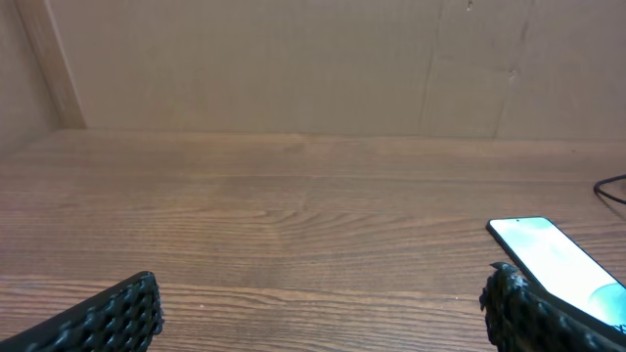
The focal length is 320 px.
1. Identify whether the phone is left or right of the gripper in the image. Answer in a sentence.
The answer is right.
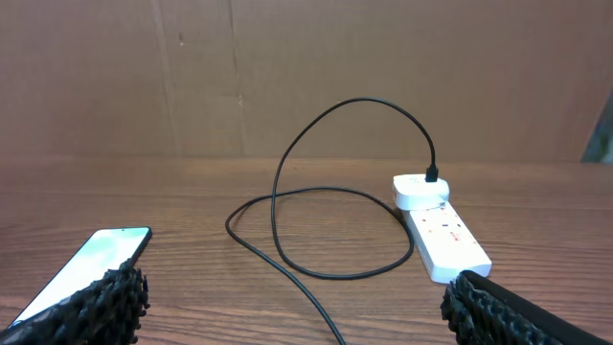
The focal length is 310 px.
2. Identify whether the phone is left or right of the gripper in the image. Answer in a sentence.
The answer is left.
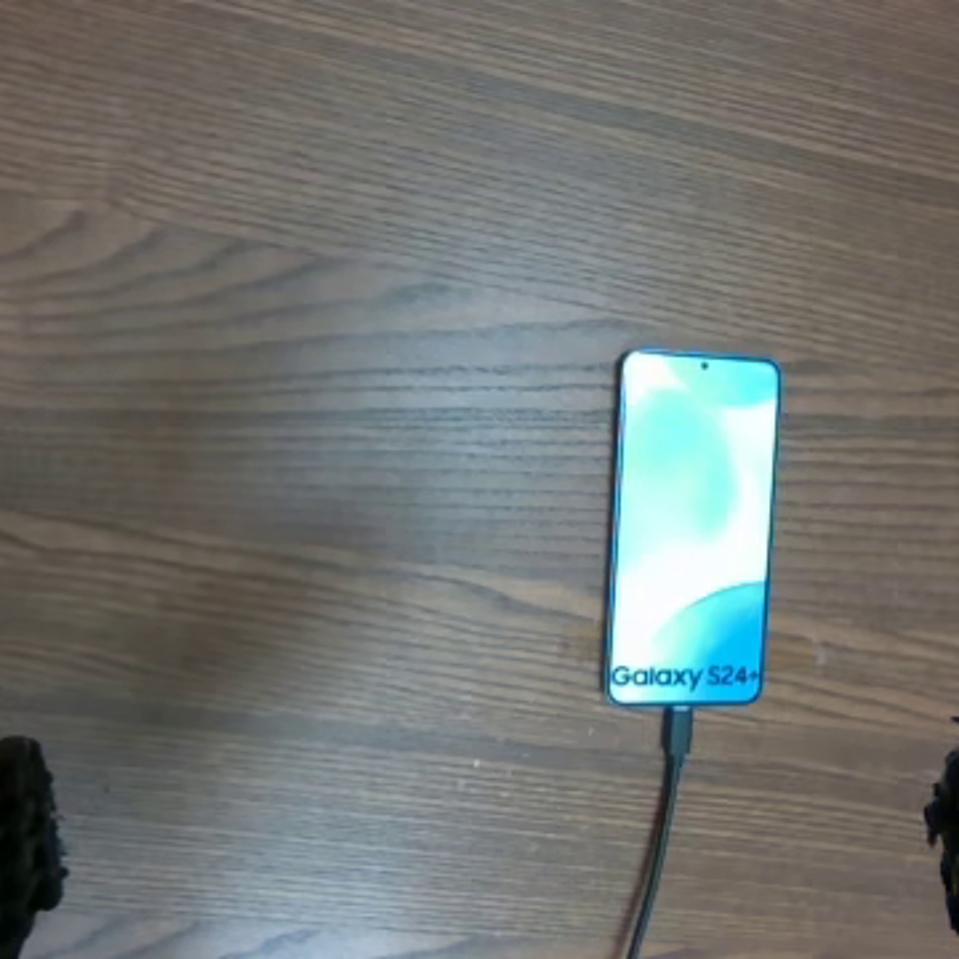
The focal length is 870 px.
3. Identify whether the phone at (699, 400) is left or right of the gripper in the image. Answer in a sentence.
The answer is right.
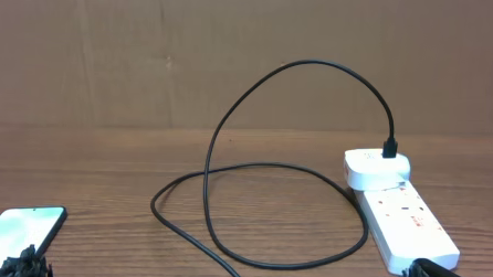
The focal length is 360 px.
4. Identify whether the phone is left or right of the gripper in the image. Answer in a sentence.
The answer is left.
